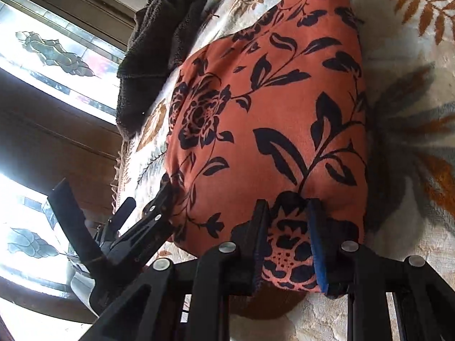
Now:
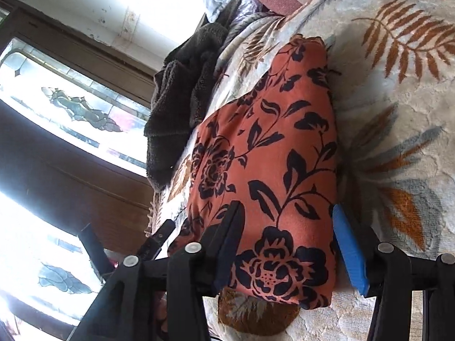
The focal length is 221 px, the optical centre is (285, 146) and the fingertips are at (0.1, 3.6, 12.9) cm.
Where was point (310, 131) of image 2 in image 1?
[344, 73]
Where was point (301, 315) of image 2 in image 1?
[308, 299]
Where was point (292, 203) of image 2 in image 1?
[323, 163]
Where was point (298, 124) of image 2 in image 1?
[327, 63]
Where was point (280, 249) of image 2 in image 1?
[300, 221]
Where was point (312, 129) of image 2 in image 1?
[346, 71]
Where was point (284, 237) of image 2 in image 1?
[307, 206]
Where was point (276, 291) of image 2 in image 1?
[294, 276]
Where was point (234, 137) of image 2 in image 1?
[229, 75]
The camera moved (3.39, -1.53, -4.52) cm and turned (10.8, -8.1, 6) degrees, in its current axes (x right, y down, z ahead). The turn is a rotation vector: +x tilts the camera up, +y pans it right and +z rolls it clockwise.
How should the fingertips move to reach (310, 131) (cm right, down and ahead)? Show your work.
In image 1: (344, 73)
Lens distortion: small
Without the rotation = (344, 73) rotated by (-10.8, 8.1, -6) degrees = (369, 107)
Disparity in x = 369 - 310 = 59 px
Pixels from centre = 369 - 285 = 84 px
Depth = (focal length · move right - pixels from centre · move ahead) / disparity = (221 · 3.39 - 84 · (-4.52)) / 59 = (749.19 - (-379.68)) / 59 = 1128.87 / 59 = 19.1 cm
Right of the camera = (x - centre x) · depth / focal length = (310 - 285) · 19.1 / 221 = 2.2 cm
Down from the camera = (y - centre y) · depth / focal length = (131 - 146) · 19.1 / 221 = -1.3 cm
Offset = (right, down, depth) - fingertips = (2.2, -1.3, 19.1) - (0.1, 3.6, 12.9) = (2.1, -4.9, 6.2) cm
Between the fingers? no
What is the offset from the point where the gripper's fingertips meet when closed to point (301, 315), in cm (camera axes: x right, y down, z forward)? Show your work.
In image 1: (308, 299)
Lens distortion: too large to triangulate
Depth ≈ 15.3 cm
Right of the camera ≈ 1.4 cm
Down from the camera ≈ 15.0 cm
Offset = (right, down, depth) - fingertips = (1.4, 15.0, 15.3) - (0.1, 3.6, 12.9) = (1.3, 11.4, 2.4) cm
Between the fingers? no
